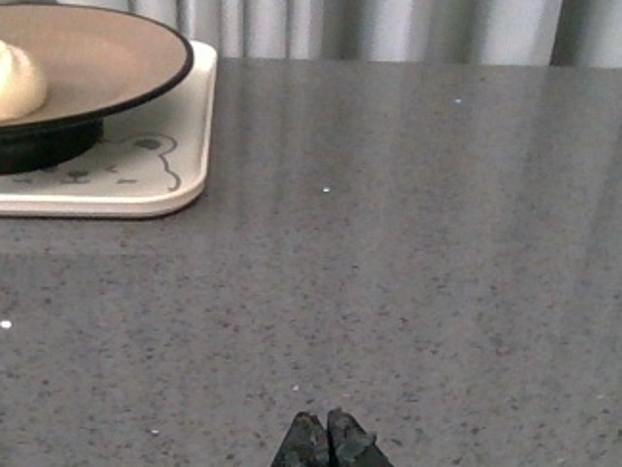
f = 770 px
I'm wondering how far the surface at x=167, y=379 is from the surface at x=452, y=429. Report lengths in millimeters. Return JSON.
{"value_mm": 104}
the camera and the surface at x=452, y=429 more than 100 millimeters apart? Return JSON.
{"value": true}
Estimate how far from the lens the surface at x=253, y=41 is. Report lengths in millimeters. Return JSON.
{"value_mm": 625}
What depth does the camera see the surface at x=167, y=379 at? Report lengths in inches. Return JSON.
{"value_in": 11.0}
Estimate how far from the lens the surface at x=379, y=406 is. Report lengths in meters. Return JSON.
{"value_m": 0.275}
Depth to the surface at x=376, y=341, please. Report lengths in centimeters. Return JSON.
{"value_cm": 30.9}
